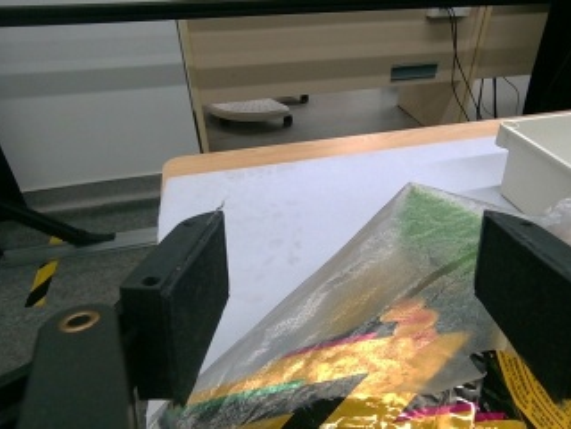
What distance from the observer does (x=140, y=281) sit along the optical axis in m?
0.069

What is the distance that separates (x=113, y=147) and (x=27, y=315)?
630 mm

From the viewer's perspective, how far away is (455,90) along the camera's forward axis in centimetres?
165.8

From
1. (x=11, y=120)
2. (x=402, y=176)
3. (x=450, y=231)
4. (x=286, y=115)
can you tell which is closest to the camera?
(x=450, y=231)

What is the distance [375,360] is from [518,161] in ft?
1.132

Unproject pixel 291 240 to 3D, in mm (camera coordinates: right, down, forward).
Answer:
(7, 25, 382)

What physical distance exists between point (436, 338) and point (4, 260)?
1.495m

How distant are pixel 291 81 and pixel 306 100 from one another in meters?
0.838

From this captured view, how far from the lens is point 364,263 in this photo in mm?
175

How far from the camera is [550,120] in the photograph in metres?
0.411

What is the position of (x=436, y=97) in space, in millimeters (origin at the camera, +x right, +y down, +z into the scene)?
(740, -573, 1844)

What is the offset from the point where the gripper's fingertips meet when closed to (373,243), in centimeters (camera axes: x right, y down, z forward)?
(2.5, 0.7, 7.3)

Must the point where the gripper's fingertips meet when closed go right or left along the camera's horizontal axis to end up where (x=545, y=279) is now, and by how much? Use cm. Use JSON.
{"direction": "right", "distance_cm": 3.3}

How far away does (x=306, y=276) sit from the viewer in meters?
0.341

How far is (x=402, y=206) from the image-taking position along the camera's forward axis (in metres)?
0.203

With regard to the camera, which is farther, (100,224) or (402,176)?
(100,224)

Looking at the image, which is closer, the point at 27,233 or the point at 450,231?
the point at 450,231

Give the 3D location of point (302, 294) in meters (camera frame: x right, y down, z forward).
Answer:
(0.008, 0.034, 0.168)

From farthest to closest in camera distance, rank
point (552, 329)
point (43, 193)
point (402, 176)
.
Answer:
point (43, 193) > point (402, 176) > point (552, 329)

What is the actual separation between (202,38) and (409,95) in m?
1.231

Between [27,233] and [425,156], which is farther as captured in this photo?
[27,233]

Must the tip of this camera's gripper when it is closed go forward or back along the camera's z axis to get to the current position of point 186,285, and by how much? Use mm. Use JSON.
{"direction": "back", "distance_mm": 38}

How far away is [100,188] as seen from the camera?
5.025 ft

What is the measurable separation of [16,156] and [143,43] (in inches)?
23.60

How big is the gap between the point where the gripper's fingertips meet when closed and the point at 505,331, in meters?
0.047

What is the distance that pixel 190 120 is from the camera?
57.77 inches

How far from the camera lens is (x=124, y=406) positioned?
0.048m
